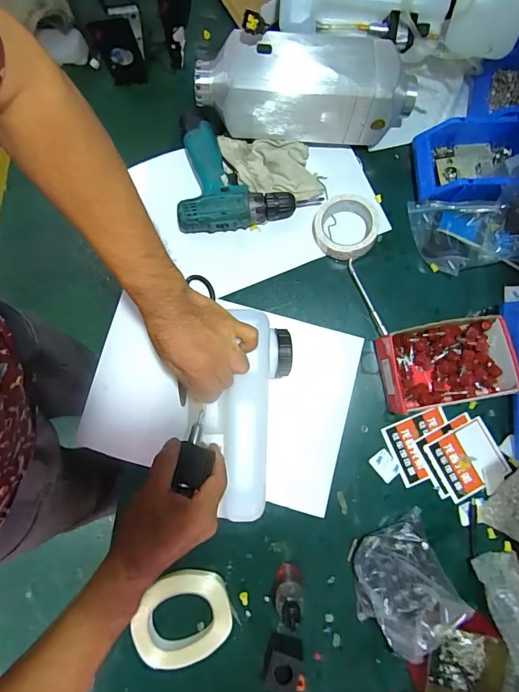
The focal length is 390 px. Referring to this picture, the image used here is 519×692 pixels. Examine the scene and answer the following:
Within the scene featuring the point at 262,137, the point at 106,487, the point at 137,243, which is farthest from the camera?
the point at 106,487

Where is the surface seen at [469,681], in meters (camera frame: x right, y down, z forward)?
(0.277, 0.436, 0.547)

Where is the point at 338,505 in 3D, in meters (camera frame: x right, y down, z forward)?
(0.115, 0.226, 0.580)

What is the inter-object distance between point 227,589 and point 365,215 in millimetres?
589

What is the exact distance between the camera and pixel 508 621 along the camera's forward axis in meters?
0.501

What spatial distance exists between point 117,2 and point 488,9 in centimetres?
151.6

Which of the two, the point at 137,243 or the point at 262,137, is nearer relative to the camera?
the point at 137,243

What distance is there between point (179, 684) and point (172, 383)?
398 millimetres

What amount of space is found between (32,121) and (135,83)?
152.4cm

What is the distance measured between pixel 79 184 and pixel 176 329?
6.75 inches

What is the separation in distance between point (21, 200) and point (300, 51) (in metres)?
1.198

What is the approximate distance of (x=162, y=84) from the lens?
58.55 inches

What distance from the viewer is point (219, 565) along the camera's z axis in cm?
57.9

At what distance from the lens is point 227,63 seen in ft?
1.783

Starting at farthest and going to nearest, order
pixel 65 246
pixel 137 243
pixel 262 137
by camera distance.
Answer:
pixel 65 246, pixel 262 137, pixel 137 243

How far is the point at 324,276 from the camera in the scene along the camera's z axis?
626 millimetres

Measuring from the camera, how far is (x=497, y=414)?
1.912 ft

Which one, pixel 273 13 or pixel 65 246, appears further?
pixel 65 246

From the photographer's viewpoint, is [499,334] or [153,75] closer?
[499,334]

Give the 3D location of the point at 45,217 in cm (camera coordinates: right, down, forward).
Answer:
(-75.5, -46.1, 135.6)

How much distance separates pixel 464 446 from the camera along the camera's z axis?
1.910ft

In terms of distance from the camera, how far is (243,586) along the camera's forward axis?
22.59 inches

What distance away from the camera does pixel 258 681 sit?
563 mm
